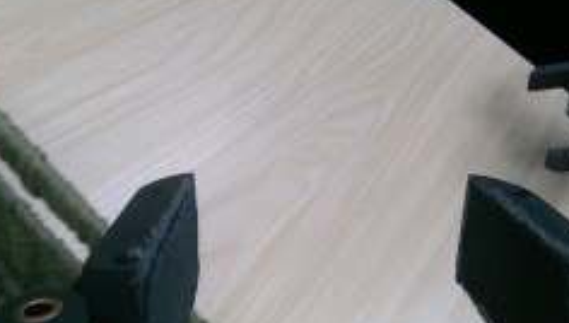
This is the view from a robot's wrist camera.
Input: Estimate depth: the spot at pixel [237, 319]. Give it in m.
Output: Estimated at 0.283 m.
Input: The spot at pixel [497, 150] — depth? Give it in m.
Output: It's about 0.457 m away.
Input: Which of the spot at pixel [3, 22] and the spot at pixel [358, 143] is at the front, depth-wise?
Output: The spot at pixel [3, 22] is closer.
